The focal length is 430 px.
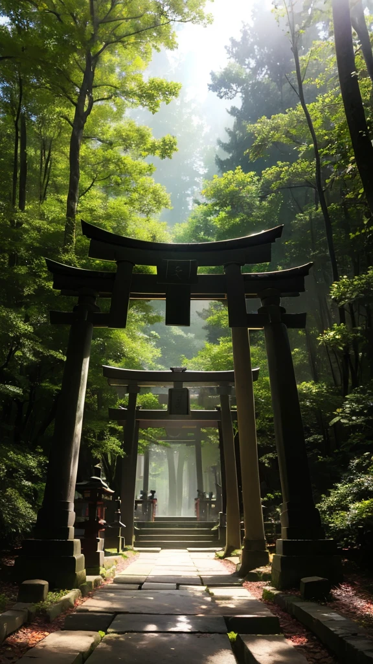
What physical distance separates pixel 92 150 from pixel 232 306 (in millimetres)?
11040

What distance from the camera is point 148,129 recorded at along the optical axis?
49.7ft

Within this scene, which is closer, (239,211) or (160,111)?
(239,211)

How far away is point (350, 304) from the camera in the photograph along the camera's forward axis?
13.7m

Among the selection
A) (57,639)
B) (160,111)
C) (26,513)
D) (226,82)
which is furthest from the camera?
(160,111)

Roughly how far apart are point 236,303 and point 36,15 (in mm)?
11043

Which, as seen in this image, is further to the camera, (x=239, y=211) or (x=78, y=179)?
(x=239, y=211)

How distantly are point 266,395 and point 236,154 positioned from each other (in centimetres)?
2341

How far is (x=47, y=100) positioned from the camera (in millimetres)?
12539

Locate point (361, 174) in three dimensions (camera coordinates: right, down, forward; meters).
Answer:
(2.63, -2.37, 6.43)

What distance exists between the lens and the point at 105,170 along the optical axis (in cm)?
1488

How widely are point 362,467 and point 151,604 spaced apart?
5.70 metres

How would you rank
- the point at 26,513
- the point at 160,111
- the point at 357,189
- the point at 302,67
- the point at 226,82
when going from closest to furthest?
the point at 26,513 → the point at 357,189 → the point at 302,67 → the point at 226,82 → the point at 160,111

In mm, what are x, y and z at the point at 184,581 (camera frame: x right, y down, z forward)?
(-26, 3947, 6746)

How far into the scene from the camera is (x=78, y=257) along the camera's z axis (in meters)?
10.2

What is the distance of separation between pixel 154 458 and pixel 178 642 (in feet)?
168

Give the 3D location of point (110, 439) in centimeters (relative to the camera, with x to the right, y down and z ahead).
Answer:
(-179, 254, 1002)

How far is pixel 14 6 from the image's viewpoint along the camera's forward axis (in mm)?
11109

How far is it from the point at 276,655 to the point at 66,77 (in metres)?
14.1

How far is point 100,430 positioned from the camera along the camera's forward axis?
32.5 feet

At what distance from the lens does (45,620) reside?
13.3ft

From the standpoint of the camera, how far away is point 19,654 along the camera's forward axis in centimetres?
319

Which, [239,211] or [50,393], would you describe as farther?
[239,211]
